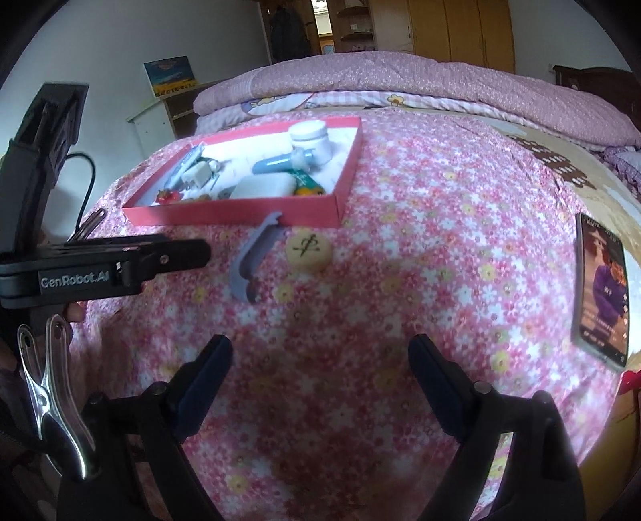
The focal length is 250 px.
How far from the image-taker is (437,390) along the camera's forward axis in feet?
0.26

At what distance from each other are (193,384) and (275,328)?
0.07m

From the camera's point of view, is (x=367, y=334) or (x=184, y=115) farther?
(x=184, y=115)

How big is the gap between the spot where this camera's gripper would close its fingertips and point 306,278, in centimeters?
4.7

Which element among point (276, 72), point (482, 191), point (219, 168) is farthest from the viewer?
point (276, 72)

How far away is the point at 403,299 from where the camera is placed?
14.0 centimetres

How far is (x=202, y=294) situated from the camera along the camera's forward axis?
16.9cm

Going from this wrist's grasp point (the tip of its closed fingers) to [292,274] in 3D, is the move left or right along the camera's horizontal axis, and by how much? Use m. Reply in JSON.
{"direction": "left", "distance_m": 0.021}

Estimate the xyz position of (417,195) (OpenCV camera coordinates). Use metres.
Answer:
(0.084, -0.064, 0.196)

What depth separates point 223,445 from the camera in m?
0.10

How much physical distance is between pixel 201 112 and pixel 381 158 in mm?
916

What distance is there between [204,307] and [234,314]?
0.090ft

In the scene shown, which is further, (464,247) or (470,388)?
(464,247)

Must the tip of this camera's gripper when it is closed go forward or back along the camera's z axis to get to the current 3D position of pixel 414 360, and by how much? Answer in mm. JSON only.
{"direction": "back", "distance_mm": 29}

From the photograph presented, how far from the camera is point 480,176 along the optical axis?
0.645ft

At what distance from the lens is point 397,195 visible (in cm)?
20.2

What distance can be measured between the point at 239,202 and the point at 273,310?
0.296ft

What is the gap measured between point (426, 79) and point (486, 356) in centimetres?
78.6

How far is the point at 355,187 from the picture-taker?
0.22 meters

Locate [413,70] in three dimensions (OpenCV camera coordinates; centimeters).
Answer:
(28.6, -61.6, 53.9)

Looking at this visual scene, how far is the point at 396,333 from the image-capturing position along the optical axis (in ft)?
0.42

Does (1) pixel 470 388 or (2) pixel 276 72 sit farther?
(2) pixel 276 72

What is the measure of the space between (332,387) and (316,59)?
948 mm

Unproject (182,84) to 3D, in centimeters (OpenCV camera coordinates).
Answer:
(-112.1, -149.0, 133.0)

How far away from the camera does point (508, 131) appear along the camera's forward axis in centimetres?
42.7

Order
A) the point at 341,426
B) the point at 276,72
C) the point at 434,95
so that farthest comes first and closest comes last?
the point at 276,72 → the point at 434,95 → the point at 341,426

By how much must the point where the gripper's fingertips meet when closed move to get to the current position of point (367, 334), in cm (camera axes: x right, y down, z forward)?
(2.5, 0.0, 0.3)
